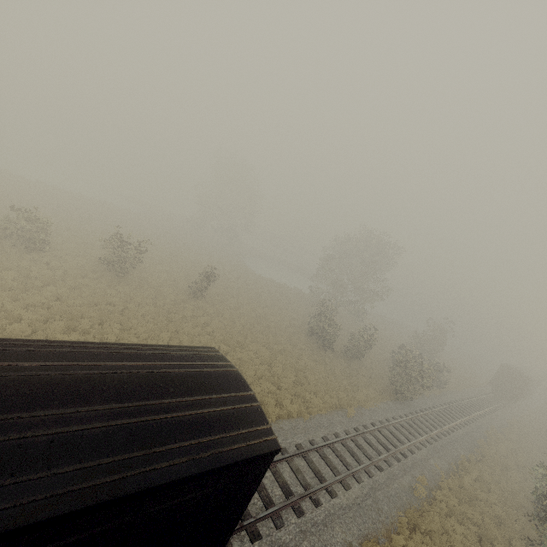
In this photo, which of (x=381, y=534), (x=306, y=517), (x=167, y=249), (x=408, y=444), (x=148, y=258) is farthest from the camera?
(x=167, y=249)

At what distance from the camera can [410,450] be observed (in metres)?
16.6

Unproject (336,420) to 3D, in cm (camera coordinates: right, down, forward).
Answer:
(378, 883, 1647)

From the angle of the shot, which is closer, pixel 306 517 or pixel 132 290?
pixel 306 517

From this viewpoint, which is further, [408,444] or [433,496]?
[408,444]

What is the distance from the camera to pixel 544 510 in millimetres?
12547

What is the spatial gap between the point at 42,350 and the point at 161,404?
244 cm

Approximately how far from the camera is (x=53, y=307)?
49.5 ft

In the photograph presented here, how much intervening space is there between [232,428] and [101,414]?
235 centimetres

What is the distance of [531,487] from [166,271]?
33.8 meters

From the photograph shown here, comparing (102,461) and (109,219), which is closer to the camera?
(102,461)

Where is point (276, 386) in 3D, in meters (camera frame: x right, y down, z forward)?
(0.19, 7.26, 17.53)

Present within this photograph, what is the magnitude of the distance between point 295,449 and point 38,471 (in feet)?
37.6

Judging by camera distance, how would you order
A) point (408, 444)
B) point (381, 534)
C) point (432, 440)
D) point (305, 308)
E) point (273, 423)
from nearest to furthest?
point (381, 534)
point (273, 423)
point (408, 444)
point (432, 440)
point (305, 308)

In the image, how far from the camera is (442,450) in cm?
1869

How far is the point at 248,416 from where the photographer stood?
5828 millimetres

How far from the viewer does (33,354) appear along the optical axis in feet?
16.1

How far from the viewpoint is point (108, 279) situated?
67.9 ft
